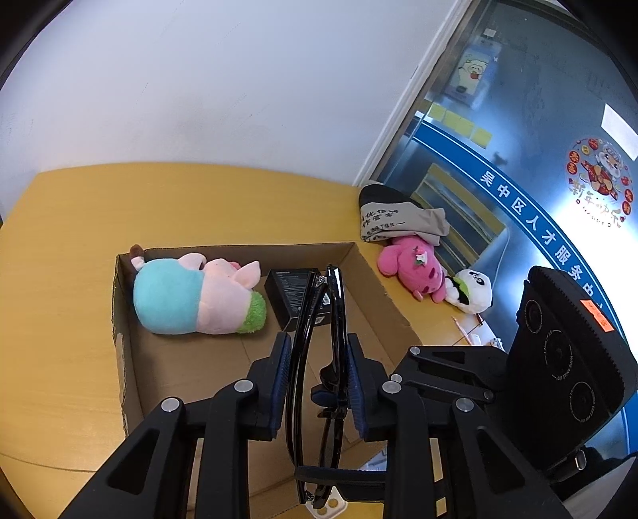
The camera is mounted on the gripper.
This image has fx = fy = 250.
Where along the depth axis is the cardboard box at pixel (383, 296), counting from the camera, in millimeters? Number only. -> 460
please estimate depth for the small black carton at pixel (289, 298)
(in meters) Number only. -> 0.391
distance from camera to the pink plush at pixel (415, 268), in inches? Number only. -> 23.8
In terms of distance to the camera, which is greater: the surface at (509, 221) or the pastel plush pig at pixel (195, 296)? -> surface at (509, 221)
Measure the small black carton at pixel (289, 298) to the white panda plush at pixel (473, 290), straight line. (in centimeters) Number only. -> 60.2
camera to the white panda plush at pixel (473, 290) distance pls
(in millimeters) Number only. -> 658
